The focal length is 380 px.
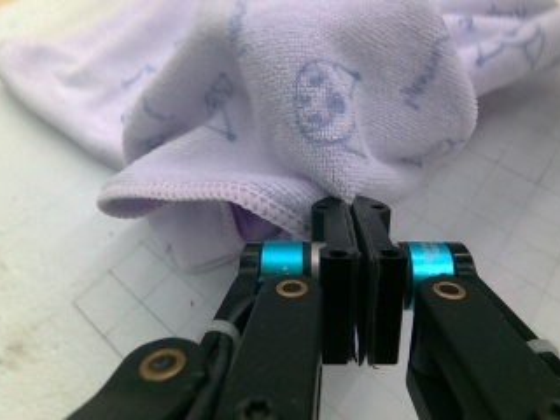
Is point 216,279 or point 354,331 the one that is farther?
point 216,279

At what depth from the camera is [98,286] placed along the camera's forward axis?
0.183m

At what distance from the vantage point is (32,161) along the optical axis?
0.751 feet

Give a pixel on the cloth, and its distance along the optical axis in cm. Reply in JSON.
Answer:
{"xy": [324, 97], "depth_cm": 11.7}

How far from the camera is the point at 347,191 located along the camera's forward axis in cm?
12.3

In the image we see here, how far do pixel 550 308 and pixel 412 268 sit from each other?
0.126 m

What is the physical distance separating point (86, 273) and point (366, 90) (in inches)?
6.00

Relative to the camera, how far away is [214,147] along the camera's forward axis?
0.473 ft

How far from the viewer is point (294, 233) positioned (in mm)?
129

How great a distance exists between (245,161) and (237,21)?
47mm

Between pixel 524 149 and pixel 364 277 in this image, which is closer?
pixel 364 277

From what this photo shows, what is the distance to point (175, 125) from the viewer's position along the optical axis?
0.506 ft

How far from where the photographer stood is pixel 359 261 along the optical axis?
8.5cm

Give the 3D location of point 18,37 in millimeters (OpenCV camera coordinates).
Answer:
(-184, -122, 283)

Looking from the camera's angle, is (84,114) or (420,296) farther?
(84,114)

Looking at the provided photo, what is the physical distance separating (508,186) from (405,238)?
0.069 metres

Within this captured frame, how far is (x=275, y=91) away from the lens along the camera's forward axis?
115 mm

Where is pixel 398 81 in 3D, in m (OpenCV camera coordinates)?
(0.041, -0.044, 0.127)
